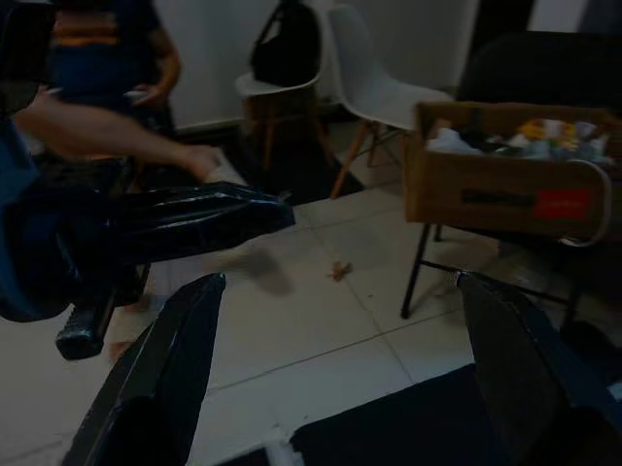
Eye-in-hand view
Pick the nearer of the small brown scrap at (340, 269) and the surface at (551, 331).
The surface at (551, 331)

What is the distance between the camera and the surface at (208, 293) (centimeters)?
Approx. 10.2 cm

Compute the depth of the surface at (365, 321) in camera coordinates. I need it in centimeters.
Approx. 108.0 cm

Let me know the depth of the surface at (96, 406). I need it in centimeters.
Approx. 6.5 cm

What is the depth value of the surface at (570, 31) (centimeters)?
Approx. 92.3 cm

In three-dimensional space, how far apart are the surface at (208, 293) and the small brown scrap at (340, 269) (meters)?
Approx. 1.156 m

